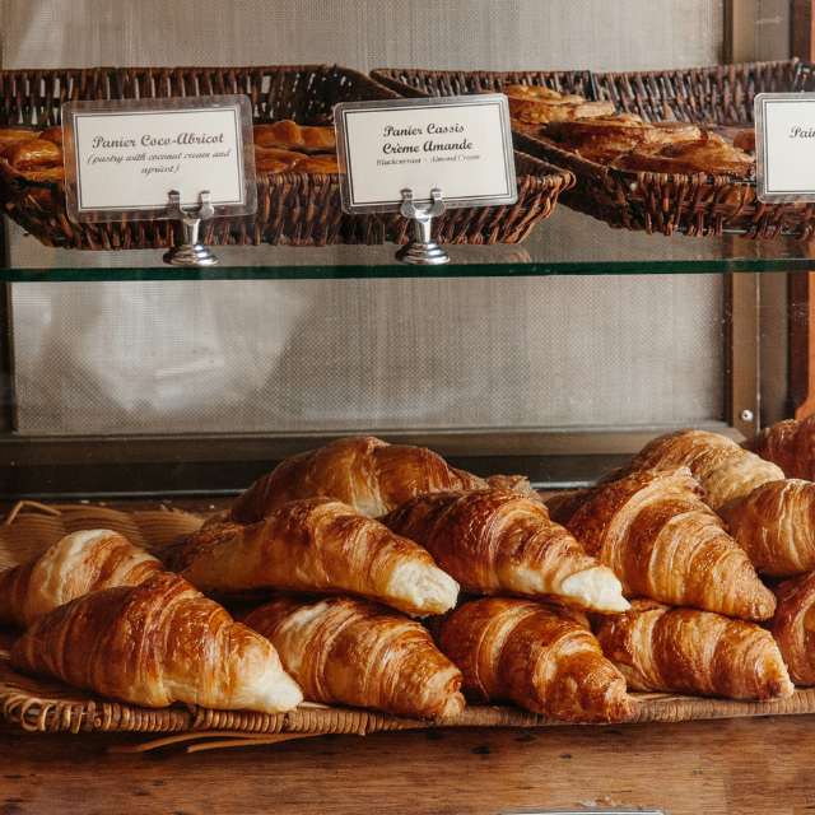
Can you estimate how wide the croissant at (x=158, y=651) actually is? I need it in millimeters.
65 millimeters
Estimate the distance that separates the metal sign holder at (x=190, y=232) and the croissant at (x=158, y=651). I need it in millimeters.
215 millimeters
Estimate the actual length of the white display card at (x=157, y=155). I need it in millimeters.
97 millimeters
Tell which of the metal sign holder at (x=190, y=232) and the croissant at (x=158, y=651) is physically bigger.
the croissant
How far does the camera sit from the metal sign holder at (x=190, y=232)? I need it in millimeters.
788 millimeters
